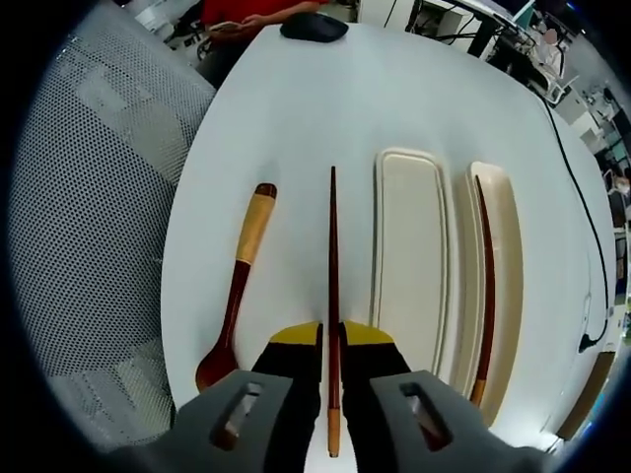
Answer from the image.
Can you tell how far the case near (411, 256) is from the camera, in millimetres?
132mm.
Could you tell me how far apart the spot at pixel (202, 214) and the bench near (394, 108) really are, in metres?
0.19m.
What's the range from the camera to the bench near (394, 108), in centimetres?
16cm.
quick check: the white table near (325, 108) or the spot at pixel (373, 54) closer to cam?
The white table near (325, 108).
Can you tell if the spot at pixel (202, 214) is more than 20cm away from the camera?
No.
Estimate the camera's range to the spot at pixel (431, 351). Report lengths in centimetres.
12cm.
